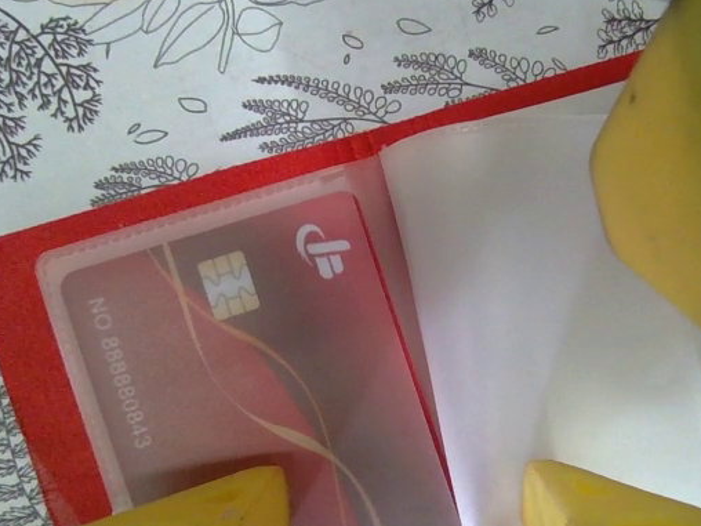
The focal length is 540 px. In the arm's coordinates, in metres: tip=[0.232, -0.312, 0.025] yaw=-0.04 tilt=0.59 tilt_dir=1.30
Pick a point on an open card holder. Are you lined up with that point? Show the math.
Open card holder: at (4, 320)
Spot straight below the gripper: (401, 484)
Offset right in the image ≈ -0.071 m
Offset up in the image ≈ 0.030 m
Image right, in the arm's axes = (cos(yaw), sin(yaw)) = (cos(-0.04), sin(-0.04)) = (0.999, -0.040)
Image up, in the arm's axes = (-sin(yaw), cos(yaw)) = (0.040, 0.999)
Move = offset right * image right + offset up * image up = -0.071 * (0.999, -0.040) + 0.030 * (0.040, 0.999) = (-0.070, 0.033) m
New position = tip + move = (0.232, -0.312) + (-0.070, 0.033) = (0.162, -0.279) m
Length of the move = sqrt((-0.070)^2 + 0.033^2) = 0.077 m
Lined up (within 0.02 m)? 0.077 >= 0.02, so no
